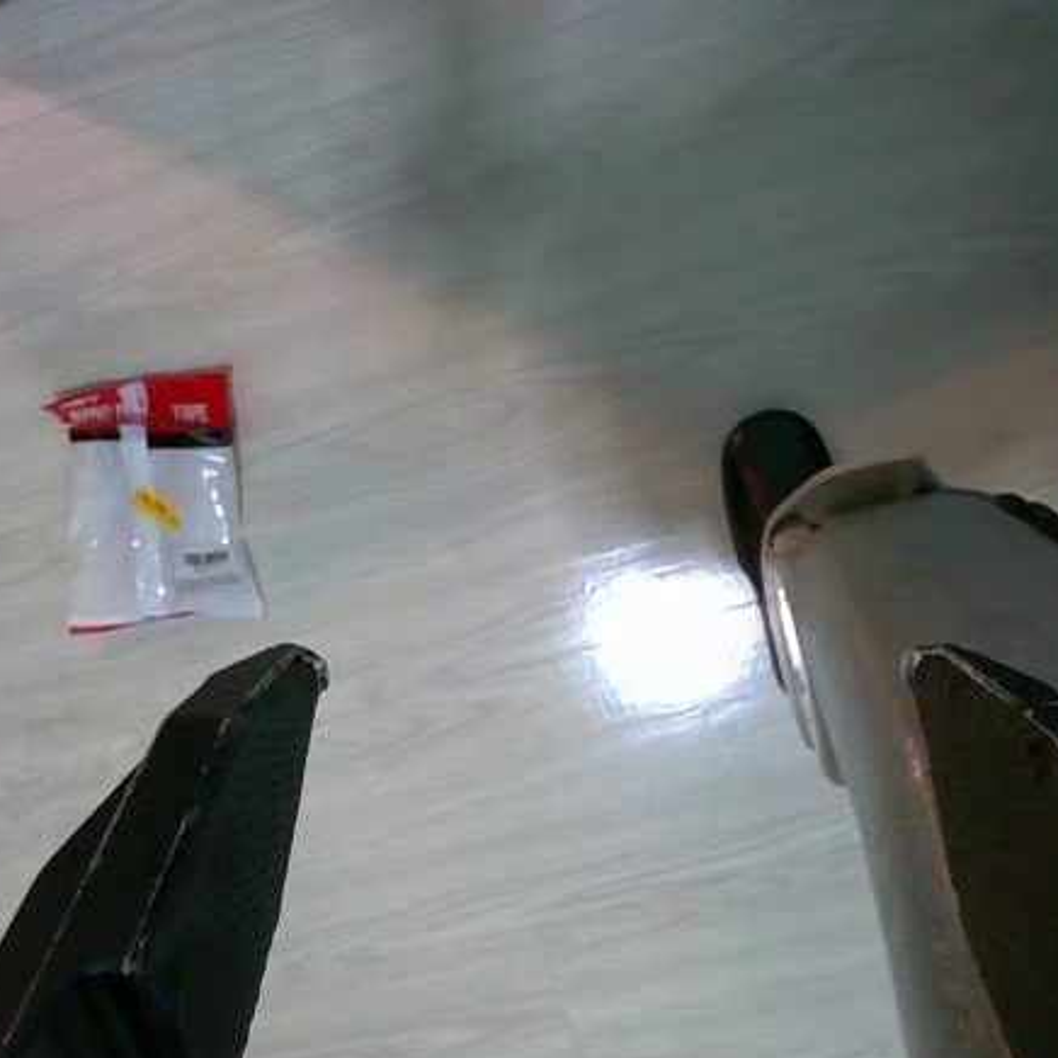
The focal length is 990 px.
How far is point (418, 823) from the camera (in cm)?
69.0
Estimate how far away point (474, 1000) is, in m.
0.723
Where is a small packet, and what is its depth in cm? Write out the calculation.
Position in the image: (151, 438)
Opposite edges: (139, 377), (165, 616)
Apparent size = √((165 - 139)² + (616 - 377)²) = 240 px
Physical size ≈ 15.6 cm
Depth = focal length · physical size / apparent size = 990 · 15.6 / 240 = 64.3 cm
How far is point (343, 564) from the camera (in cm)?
64.7
